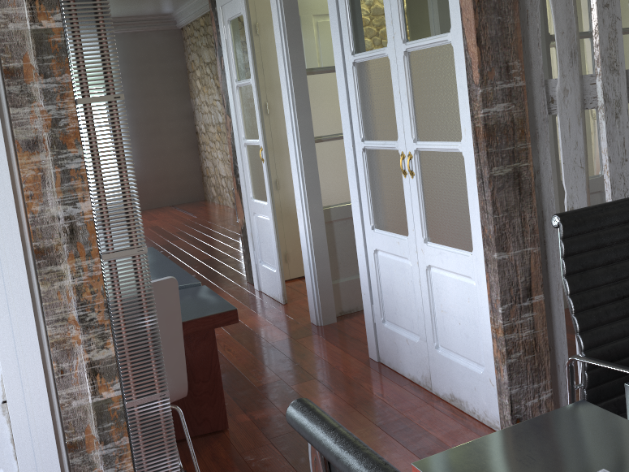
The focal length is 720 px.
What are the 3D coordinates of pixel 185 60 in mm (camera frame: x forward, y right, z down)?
(11468, -2079, -2822)

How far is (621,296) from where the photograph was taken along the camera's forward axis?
2.04 metres

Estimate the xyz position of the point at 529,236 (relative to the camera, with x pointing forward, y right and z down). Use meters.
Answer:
(2.31, 0.70, 0.00)

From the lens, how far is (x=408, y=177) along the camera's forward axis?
3221mm

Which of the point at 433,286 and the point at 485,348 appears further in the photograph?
the point at 433,286

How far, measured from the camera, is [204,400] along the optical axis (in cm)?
328

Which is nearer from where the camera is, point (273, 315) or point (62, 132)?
point (62, 132)

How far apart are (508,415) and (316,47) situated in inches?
111

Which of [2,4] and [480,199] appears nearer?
[2,4]

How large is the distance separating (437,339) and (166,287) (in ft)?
4.76

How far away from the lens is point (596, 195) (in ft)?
14.7

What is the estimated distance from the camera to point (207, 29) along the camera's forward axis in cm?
1000

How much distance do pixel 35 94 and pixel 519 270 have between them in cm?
152

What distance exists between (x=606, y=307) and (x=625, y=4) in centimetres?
426

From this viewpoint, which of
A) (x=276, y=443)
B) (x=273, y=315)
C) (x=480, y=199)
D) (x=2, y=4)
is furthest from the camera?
(x=273, y=315)

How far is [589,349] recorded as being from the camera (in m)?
1.97

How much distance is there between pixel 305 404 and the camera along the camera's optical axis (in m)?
0.98

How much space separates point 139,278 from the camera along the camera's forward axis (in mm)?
1902

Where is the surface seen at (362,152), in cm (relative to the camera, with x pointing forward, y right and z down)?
(360, 24, -42)

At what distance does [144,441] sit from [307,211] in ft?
8.65

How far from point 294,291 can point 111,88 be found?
12.5ft

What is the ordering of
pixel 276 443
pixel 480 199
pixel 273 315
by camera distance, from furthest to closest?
pixel 273 315 → pixel 276 443 → pixel 480 199

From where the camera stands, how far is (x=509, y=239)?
228cm
